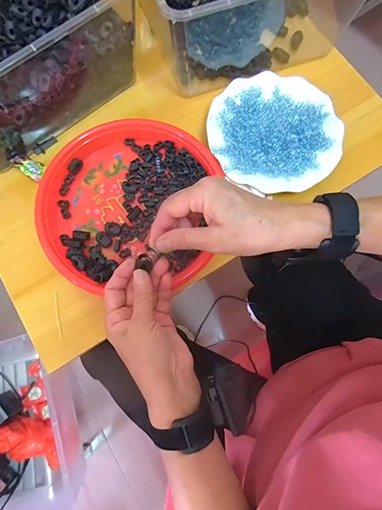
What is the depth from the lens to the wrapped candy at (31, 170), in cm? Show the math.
Edge pixels: (14, 160), (42, 176)
True size across the view ≈ 4.4 cm
Size in pixels = √((42 − 14)² + (176 − 160)²) = 32 px
Focal length ≈ 310 px
Depth = focal length × true size / size in pixels = 310 × 4.4 / 32 = 42.6 cm
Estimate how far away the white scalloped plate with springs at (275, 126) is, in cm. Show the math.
Edge pixels: (206, 133), (344, 133)
True size across the view ≈ 19.0 cm
Size in pixels = 344 − 206 = 138 px
Depth = focal length × true size / size in pixels = 310 × 19.0 / 138 = 42.7 cm
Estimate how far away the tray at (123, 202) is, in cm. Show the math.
Edge pixels: (42, 176), (223, 175)
True size across the view ≈ 23.8 cm
Size in pixels = √((223 − 42)² + (176 − 175)²) = 181 px
Depth = focal length × true size / size in pixels = 310 × 23.8 / 181 = 40.8 cm
